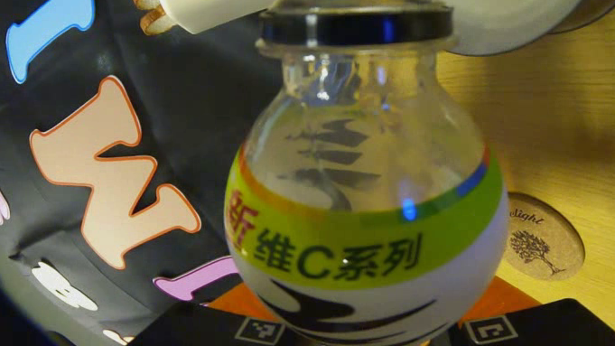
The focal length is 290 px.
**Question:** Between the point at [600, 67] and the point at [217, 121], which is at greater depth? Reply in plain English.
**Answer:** the point at [217, 121]

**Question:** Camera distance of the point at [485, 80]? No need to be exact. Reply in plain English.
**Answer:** I'd say 0.12 meters.

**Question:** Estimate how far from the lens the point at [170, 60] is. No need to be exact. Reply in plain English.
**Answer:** Approximately 0.54 meters.

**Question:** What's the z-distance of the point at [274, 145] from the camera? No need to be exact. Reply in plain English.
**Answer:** Roughly 0.07 meters from the viewpoint.

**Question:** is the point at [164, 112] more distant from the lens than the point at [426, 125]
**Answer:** yes

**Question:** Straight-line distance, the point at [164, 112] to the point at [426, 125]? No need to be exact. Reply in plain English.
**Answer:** ~0.64 meters

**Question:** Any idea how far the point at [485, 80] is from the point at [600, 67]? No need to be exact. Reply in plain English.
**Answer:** Best guess: 0.07 meters.

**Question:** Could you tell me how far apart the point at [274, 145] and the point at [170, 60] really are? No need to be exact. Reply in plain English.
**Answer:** Just about 0.61 meters.

